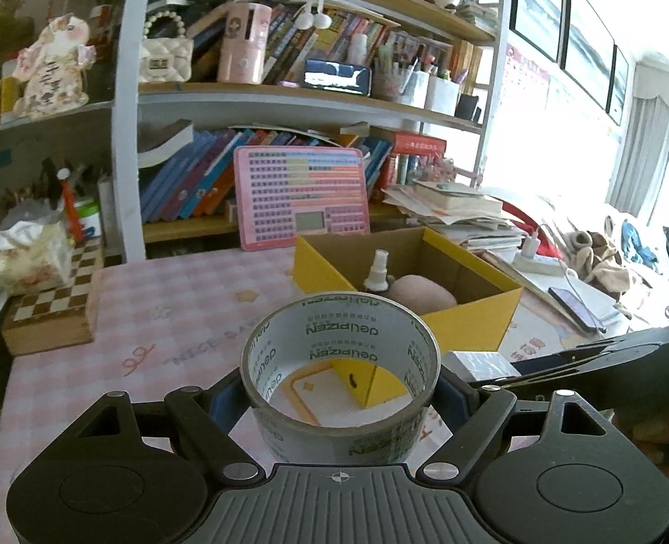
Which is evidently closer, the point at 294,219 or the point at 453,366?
the point at 453,366

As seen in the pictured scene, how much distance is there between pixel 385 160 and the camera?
2.943 feet

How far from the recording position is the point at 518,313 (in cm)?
58.4

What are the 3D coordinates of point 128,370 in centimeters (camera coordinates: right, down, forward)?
(-25.1, 11.6, 34.9)

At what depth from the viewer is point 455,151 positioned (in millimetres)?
1095

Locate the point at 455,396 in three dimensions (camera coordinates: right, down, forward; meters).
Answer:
(0.040, 0.041, 0.103)

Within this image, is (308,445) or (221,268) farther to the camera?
(221,268)

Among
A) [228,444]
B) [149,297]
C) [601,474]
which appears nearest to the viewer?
[601,474]

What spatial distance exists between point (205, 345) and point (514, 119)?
1640mm

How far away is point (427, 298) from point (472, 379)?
271mm

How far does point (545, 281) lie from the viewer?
707 millimetres

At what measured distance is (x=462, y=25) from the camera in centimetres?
71.9

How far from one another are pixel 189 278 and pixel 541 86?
187.5 cm

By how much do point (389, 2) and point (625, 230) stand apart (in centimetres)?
272.2

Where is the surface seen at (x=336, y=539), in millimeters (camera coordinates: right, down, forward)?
(0, 41, 41)

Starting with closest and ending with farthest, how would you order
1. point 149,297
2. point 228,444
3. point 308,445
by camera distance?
1. point 228,444
2. point 308,445
3. point 149,297

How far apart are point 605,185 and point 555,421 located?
3.44 meters

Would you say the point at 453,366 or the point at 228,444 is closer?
the point at 228,444

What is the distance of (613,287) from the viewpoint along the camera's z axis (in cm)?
141.9

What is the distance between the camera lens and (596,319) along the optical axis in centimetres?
56.4

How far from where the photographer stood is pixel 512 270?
72.8 centimetres

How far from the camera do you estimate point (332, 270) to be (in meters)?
0.39

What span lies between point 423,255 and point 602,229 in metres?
2.28
